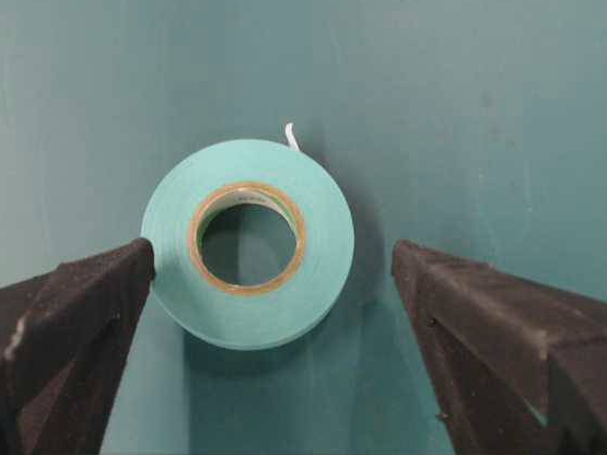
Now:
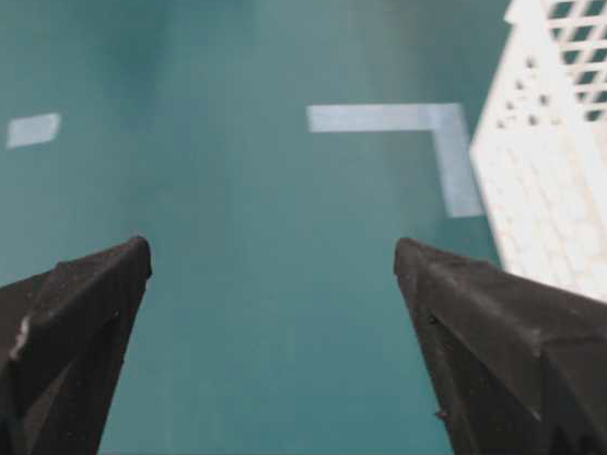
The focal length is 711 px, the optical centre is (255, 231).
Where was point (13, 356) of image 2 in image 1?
on the gripper
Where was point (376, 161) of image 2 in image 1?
out of view
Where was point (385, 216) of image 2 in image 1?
out of view
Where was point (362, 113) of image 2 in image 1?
out of view
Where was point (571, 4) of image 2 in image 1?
out of view
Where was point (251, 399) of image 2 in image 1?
hidden
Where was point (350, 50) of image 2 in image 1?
out of view
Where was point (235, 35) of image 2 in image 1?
out of view
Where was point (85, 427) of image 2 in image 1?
on the gripper
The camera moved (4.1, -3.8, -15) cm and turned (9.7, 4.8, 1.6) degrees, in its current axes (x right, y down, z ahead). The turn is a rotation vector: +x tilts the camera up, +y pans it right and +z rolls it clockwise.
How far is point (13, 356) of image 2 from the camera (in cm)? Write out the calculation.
In image 1: it moves with the camera, so can't triangulate
Depth ≈ 8.7 cm
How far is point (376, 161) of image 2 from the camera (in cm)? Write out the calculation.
In image 1: out of view, so can't triangulate
Depth ≈ 39.3 cm
